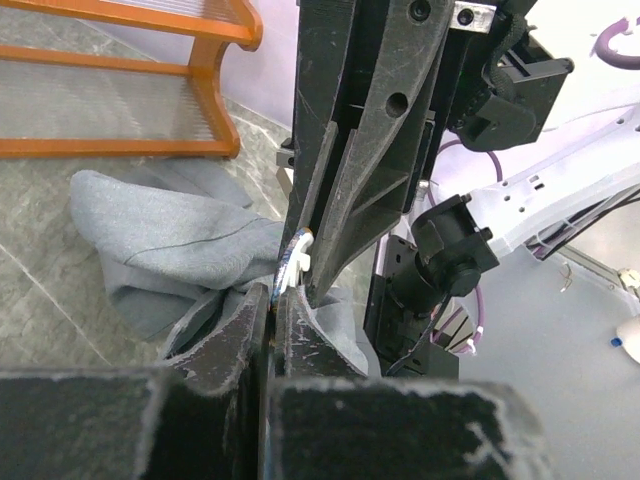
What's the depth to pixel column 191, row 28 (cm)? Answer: I'd estimate 44.8 centimeters.
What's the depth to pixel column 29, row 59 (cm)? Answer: I'd estimate 51.9 centimeters.
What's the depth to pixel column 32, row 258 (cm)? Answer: I'd estimate 38.0 centimeters.
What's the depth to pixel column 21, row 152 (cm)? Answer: I'd estimate 42.4 centimeters.
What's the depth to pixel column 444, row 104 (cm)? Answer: I'd estimate 19.5 centimeters.
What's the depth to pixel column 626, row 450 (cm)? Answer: I'd estimate 56.7 centimeters.
